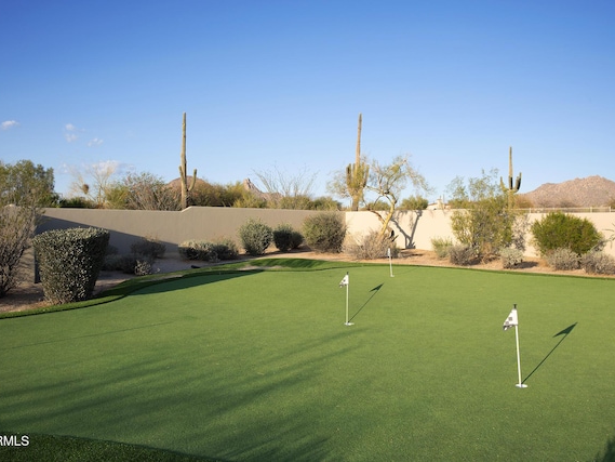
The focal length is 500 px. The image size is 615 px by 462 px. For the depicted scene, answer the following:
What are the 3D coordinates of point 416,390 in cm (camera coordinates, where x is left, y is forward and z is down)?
(-125, 575, 182)

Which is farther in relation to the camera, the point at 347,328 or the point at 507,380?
the point at 347,328

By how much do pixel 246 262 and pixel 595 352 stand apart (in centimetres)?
1508

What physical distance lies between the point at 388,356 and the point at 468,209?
1632 cm

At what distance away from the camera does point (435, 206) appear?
53356mm

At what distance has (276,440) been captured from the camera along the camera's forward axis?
4.45 m

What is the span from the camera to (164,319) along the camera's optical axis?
9.62 m

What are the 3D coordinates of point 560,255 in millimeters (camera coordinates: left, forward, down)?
(-8916, 17814, 878)

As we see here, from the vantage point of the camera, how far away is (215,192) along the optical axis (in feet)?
128

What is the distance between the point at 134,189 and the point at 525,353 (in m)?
30.9

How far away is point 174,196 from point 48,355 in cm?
2814

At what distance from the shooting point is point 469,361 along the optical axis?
684 cm

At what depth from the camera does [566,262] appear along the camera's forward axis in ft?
57.9

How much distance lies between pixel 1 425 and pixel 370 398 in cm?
370

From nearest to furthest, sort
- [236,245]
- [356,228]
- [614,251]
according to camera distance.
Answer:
[614,251], [236,245], [356,228]

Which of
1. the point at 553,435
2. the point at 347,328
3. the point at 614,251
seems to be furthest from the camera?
the point at 614,251

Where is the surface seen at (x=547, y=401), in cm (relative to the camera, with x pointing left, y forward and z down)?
(-258, 544, 184)

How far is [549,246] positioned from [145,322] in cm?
1590

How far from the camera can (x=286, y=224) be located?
90.4 feet

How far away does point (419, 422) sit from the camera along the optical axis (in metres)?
4.88

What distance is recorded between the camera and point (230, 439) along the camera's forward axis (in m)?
4.46

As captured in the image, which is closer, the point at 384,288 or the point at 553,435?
the point at 553,435

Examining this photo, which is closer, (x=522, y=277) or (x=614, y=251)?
(x=522, y=277)
